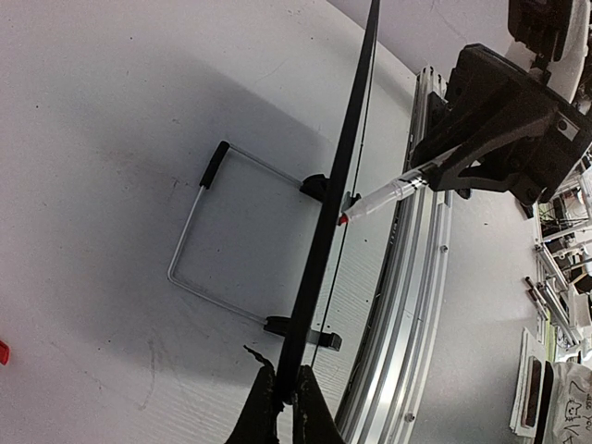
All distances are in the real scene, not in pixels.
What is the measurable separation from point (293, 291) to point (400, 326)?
0.466ft

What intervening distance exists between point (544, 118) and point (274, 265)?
0.253 m

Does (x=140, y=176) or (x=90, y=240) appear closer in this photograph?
(x=90, y=240)

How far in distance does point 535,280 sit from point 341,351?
25.53 inches

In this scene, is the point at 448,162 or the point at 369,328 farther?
the point at 369,328

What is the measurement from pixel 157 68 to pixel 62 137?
138 millimetres

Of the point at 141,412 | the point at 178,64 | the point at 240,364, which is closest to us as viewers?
the point at 141,412

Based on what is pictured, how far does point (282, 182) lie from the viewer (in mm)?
342

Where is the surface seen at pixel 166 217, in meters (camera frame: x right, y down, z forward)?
(-0.108, 0.001, 0.268)

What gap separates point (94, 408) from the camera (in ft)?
0.596

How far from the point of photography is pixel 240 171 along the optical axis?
322mm

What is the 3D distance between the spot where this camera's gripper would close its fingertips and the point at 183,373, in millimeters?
176

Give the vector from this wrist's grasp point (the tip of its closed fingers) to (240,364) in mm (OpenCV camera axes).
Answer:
(-42, 78, 158)

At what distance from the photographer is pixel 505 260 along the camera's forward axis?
55.0 centimetres

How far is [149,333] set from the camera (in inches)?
8.90

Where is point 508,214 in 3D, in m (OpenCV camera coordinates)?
(0.532, -0.005, 0.634)

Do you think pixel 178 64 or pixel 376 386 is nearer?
pixel 376 386

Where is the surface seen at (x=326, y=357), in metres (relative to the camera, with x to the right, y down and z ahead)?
(0.038, 0.142, 0.294)

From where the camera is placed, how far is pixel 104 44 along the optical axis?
0.954 feet

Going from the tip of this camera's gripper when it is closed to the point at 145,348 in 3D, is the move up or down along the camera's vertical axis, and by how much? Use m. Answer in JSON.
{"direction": "down", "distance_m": 0.054}

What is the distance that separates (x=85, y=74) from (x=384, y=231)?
407mm

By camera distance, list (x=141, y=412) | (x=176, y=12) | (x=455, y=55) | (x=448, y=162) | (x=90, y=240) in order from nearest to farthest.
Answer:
(x=448, y=162), (x=141, y=412), (x=90, y=240), (x=176, y=12), (x=455, y=55)

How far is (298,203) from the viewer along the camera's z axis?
13.49 inches

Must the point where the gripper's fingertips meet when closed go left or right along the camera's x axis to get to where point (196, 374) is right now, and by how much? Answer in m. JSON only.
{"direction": "left", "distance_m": 0.076}

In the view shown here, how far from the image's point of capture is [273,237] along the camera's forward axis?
31.4cm

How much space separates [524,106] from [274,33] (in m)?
0.415

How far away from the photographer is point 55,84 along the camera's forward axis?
9.77 inches
